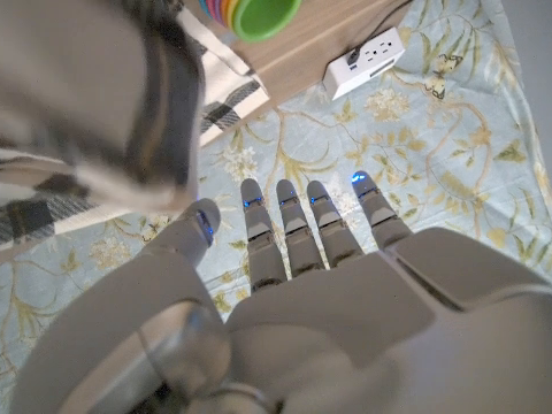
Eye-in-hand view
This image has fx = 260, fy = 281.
Depth of the point at column 314, row 82 from the viewer in cm? 52.9 centimetres
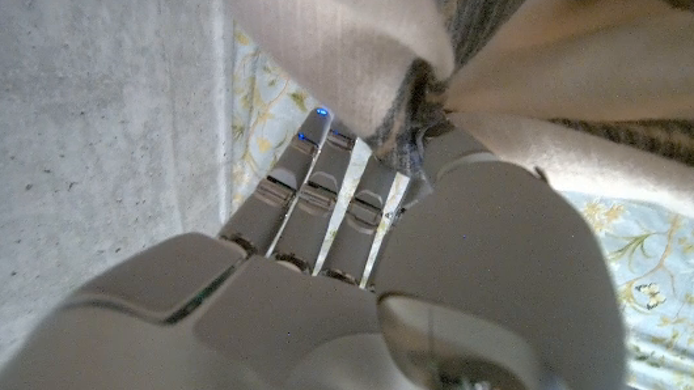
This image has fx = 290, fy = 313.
Depth of the point at column 115, row 317 from the viewer in cm? 5.5 centimetres
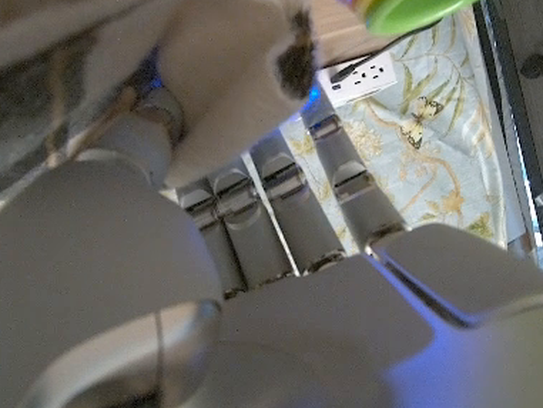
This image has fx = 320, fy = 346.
Depth of the point at column 518, row 13 from the viewer in cm? 137.4 centimetres
